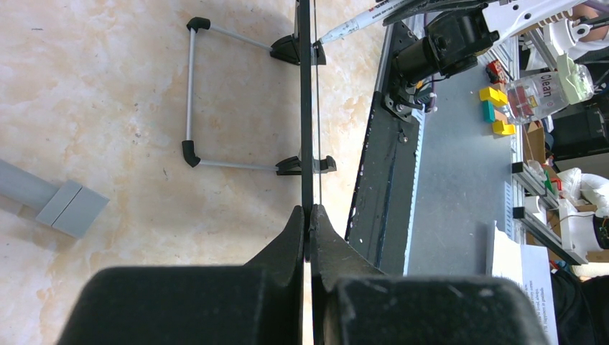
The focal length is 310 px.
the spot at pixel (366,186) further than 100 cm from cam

No.

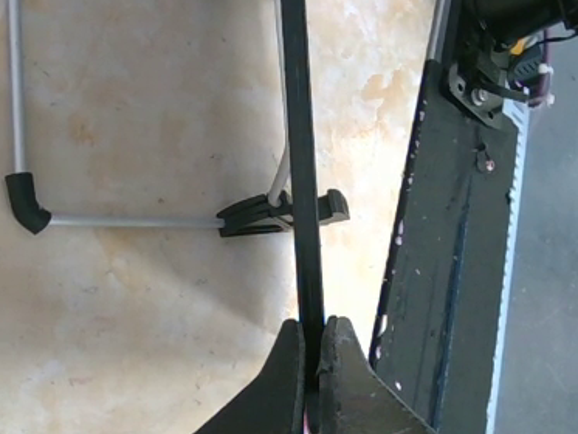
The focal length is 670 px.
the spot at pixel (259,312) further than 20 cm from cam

Yes.

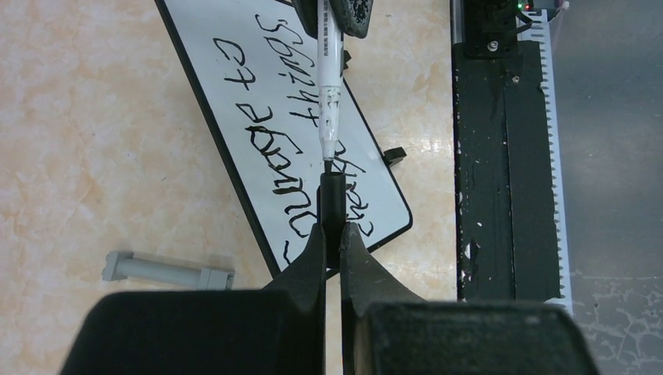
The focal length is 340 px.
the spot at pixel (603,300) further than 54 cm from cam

No.

